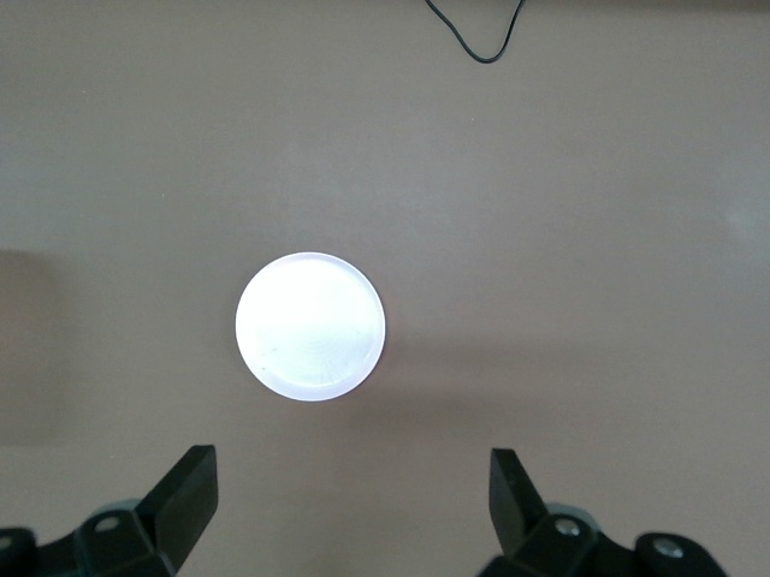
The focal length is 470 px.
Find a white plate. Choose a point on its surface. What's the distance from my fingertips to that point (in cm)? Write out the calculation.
Where the fingertips would meet: pixel (357, 459), depth ~ 16.4 cm
White plate: pixel (311, 315), depth ~ 58.1 cm
Ahead = object depth - fingertip depth = 58.1 - 16.4 = 41.7 cm
Right of the fingertips ~ -8.5 cm
Down from the fingertips ~ -2.8 cm
Straight-line distance = sqrt(ahead**2 + right**2 + down**2) = sqrt(41.7**2 + (-8.5)**2 + (-2.8)**2) = 42.6 cm
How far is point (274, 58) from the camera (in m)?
0.569
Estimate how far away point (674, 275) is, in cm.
56.8
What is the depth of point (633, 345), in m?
0.575
